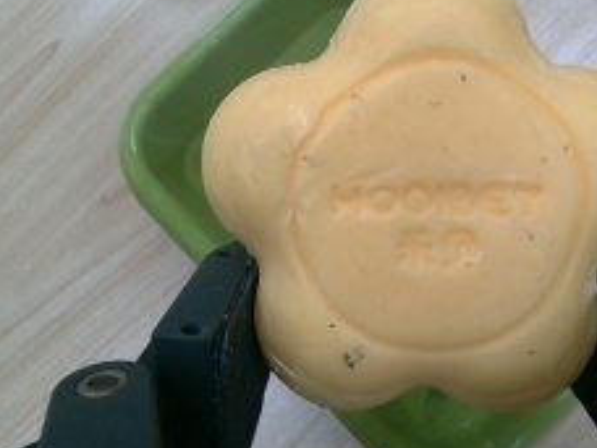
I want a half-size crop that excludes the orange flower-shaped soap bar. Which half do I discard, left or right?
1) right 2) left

1

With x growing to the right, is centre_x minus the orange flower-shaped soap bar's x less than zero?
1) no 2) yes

2

